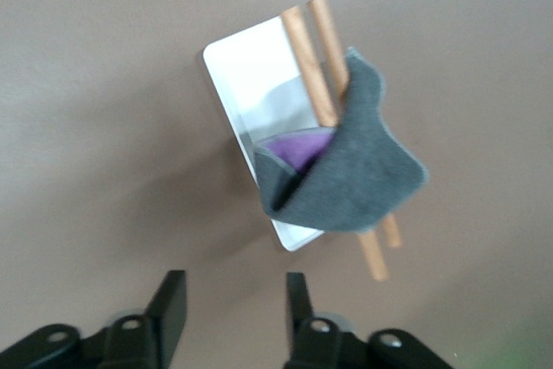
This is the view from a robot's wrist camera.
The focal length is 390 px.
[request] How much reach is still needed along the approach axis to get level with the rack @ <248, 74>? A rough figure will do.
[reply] 26 cm
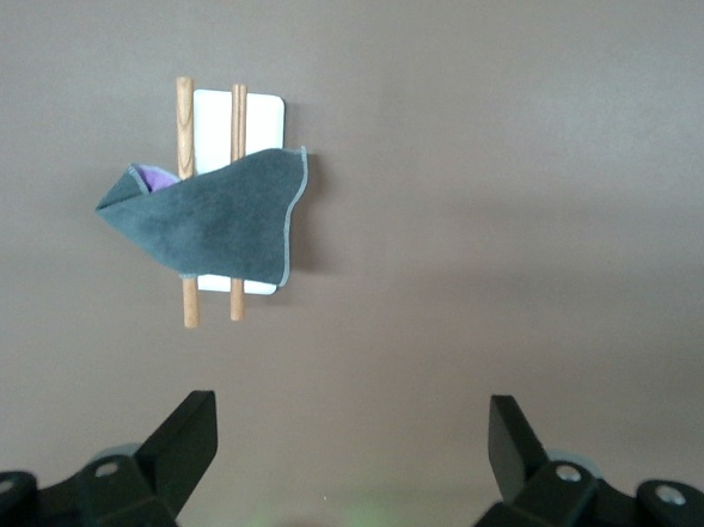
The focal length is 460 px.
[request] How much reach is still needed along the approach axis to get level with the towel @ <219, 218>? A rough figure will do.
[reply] 29 cm
